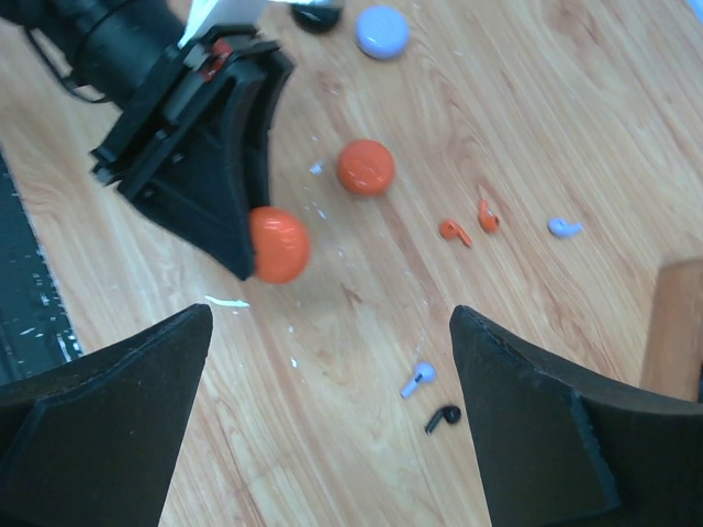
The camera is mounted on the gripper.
1. Please report the distance between the lens and the lilac earbud near (417, 379).
A. 34.0 centimetres
B. 142.0 centimetres
C. 69.4 centimetres
A. 34.0 centimetres
2. Who is nearer to the camera, point (291, 491) or point (472, 165)?
A. point (291, 491)
B. point (472, 165)
A. point (291, 491)
3. Tell me how far into the scene the black earbud near (453, 414) sits, measured from the camera.
A. 7.0 centimetres
B. 3.2 centimetres
C. 15.4 centimetres
D. 33.8 centimetres
D. 33.8 centimetres
4. At what distance from the camera does point (640, 87) appear?
A. 44.9 centimetres
B. 73.7 centimetres
A. 44.9 centimetres
5. which one closer to camera, point (243, 240) or point (156, 506)?
A. point (243, 240)
B. point (156, 506)
B. point (156, 506)
